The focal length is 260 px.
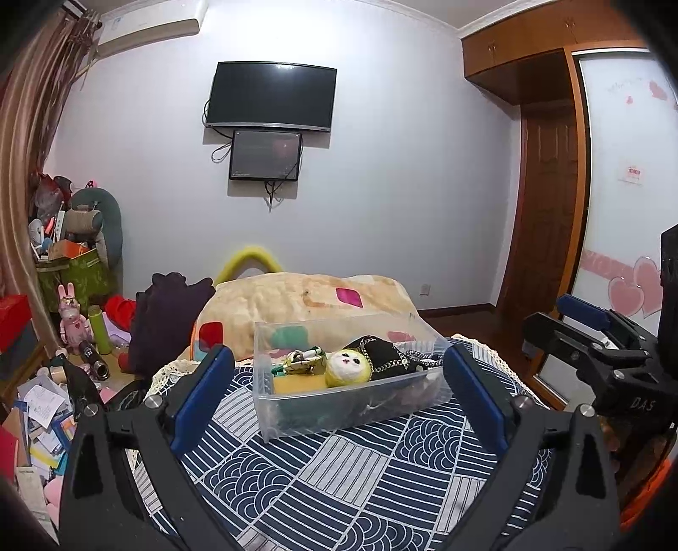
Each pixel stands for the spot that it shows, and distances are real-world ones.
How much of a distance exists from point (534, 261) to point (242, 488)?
235.3 centimetres

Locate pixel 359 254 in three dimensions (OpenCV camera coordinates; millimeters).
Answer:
(132, -133, 1723)

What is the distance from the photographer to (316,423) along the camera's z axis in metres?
0.25

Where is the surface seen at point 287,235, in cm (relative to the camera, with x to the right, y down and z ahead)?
(-31.8, -23.6, 155.6)

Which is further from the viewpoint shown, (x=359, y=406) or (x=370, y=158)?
(x=370, y=158)

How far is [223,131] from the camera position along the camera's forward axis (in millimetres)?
1240

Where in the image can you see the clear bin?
(348, 382)

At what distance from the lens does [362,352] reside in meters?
0.32

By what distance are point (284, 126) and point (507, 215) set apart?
2.02 meters

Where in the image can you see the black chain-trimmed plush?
[382,358]

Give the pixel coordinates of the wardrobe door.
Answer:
(623, 191)

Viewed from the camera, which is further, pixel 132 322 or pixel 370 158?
pixel 370 158

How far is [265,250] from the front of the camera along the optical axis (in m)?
1.54

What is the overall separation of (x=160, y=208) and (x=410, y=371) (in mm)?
1606

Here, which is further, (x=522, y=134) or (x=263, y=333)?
(x=522, y=134)

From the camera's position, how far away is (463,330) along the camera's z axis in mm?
1891

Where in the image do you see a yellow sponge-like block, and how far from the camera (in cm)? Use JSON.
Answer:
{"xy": [297, 384], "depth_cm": 25.8}

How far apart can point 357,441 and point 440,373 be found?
126 mm

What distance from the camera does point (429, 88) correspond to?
1.47 meters

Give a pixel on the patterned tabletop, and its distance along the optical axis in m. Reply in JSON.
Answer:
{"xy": [339, 488], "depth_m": 0.192}

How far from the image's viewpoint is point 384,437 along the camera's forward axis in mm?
258

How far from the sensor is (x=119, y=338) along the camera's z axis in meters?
0.69
